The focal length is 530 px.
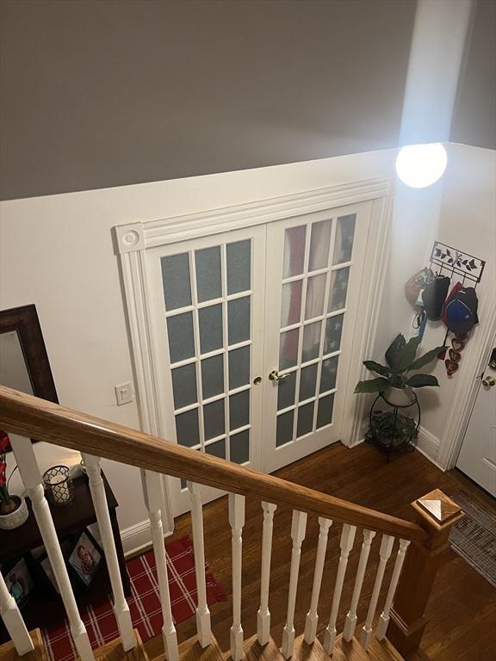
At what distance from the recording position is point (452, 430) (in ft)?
11.5

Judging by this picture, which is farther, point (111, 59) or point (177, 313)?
point (177, 313)

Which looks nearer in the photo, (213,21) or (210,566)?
(213,21)

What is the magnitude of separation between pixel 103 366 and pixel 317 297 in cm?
131

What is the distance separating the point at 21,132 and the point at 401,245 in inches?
94.2

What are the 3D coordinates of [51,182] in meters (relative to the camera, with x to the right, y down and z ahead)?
(-0.56, -0.42, 1.51)

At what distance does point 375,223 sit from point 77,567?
239cm

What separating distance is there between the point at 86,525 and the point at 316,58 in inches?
80.8

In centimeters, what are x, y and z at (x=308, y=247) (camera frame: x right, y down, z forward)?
(33, -45, 290)

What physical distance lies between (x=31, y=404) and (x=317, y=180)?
222 cm

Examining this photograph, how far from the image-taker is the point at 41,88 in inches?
53.7

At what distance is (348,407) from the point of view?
3.70m

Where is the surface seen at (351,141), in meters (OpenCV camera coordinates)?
(0.37, -0.68, 1.92)

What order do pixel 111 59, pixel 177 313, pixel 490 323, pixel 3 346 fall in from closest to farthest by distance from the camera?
1. pixel 111 59
2. pixel 3 346
3. pixel 177 313
4. pixel 490 323

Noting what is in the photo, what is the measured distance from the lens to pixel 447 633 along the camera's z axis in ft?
8.91

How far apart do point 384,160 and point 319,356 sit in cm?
122

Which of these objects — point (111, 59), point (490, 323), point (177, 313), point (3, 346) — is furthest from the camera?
point (490, 323)

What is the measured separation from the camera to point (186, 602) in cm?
277

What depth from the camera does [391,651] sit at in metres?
1.98

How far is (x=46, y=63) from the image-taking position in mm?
1336

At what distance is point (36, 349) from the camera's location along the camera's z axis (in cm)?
221

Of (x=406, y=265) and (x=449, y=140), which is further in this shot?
(x=406, y=265)

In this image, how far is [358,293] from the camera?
3266 mm
